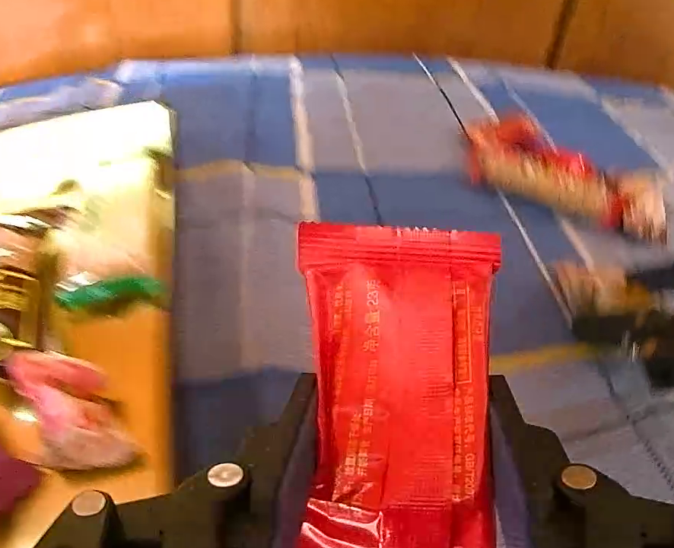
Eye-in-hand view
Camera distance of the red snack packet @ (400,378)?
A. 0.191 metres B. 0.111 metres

B

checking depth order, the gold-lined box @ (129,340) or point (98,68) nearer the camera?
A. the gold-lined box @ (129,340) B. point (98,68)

A

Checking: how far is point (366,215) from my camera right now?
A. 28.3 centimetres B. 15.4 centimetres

A

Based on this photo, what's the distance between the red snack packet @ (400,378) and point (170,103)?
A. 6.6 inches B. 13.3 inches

B

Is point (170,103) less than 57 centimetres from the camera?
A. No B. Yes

B

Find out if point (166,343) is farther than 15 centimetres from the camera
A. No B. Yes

B

